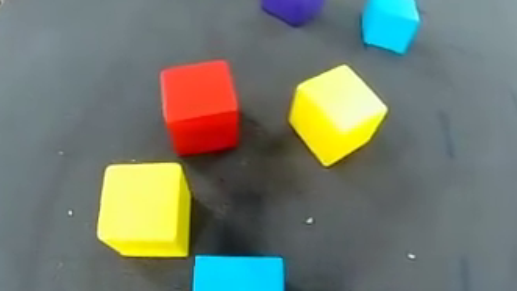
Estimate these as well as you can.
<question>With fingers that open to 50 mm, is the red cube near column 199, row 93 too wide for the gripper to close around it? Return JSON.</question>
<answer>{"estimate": false}</answer>
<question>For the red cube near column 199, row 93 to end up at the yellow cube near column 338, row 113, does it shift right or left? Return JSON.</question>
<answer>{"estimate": "right"}</answer>
